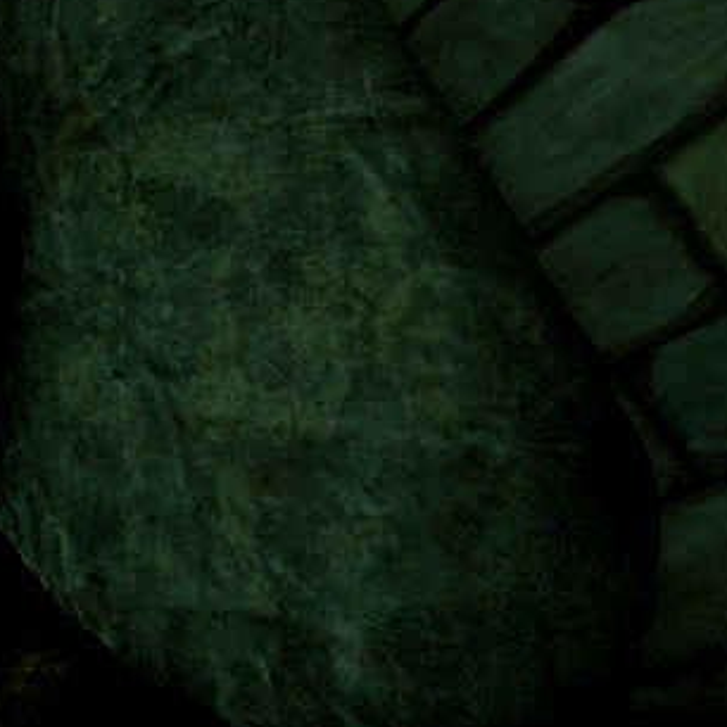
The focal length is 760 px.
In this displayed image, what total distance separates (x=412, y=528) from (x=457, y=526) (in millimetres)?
152

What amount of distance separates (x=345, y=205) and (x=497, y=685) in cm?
169

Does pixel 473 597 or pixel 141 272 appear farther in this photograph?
pixel 141 272

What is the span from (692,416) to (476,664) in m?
1.08

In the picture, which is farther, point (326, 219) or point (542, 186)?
point (326, 219)

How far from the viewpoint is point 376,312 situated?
273 centimetres

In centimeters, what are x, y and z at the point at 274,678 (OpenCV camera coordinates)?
(-37, 118, 305)

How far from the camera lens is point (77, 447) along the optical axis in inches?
129

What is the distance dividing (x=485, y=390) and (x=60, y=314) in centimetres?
188

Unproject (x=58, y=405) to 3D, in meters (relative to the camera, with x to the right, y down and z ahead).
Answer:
(-1.39, 0.19, 3.31)

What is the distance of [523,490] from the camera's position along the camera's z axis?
267cm

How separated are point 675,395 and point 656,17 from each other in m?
1.11

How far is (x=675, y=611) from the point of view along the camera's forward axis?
268 cm

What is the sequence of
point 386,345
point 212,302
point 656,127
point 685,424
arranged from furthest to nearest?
point 212,302 → point 386,345 → point 685,424 → point 656,127

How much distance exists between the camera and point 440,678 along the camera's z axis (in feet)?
9.39

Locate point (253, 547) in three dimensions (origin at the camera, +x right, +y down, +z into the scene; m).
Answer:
(-0.44, 0.68, 2.95)

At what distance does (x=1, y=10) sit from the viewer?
10.5ft

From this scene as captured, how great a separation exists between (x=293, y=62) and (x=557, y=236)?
3.69 feet

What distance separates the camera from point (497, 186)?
2.63 metres

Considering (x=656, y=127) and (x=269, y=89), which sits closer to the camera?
(x=656, y=127)

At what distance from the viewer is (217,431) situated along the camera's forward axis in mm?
2964

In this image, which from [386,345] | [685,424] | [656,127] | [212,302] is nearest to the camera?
[656,127]

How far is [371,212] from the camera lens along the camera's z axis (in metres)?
2.70
